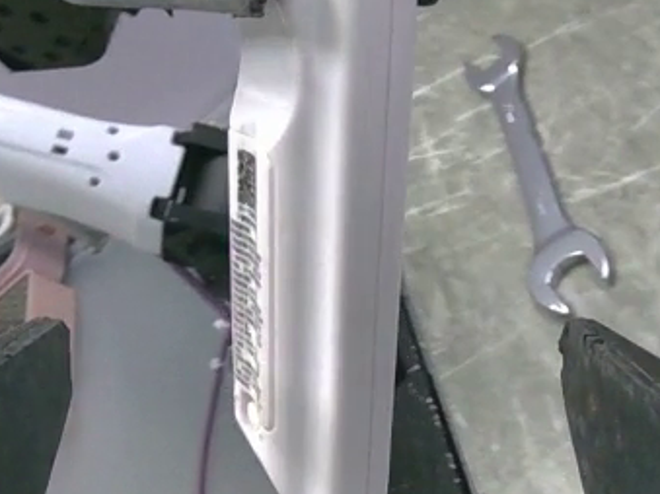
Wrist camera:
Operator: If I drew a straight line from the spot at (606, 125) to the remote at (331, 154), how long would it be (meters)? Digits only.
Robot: 0.397
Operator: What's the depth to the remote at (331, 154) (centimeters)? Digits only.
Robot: 13.6
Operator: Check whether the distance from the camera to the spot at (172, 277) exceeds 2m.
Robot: no
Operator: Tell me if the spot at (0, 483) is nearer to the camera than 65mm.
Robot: no
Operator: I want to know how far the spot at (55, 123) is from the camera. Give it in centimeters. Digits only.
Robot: 48.1
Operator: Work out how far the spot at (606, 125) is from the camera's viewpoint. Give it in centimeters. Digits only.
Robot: 49.3
